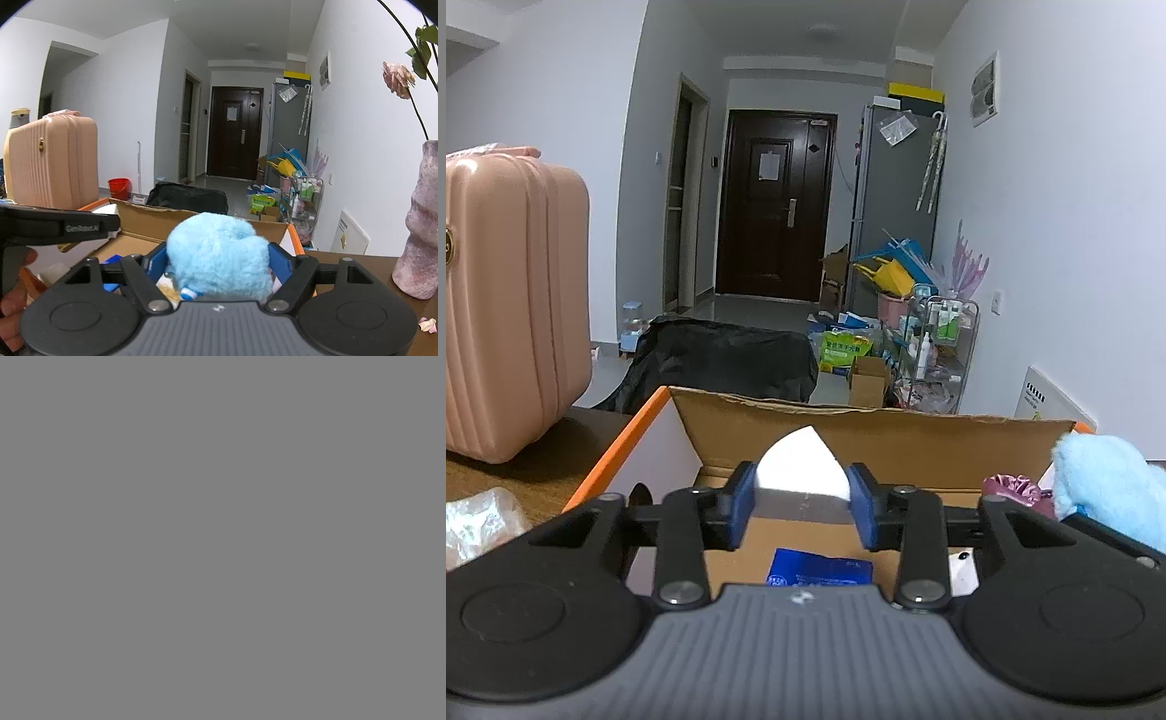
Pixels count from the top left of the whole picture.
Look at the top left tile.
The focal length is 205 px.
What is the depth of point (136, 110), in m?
2.448
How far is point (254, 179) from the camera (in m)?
4.640
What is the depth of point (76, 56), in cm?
235.1
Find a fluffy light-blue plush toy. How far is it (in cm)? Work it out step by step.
Location: (216, 246)
Endpoints: (166, 251), (269, 259)
Apparent size = √((269 − 166)² + (259 − 251)²) = 103 px
True size ≈ 6.5 cm
Distance from the camera = focal length × true size ÷ apparent size = 205 × 6.5 ÷ 103 = 12.9 cm
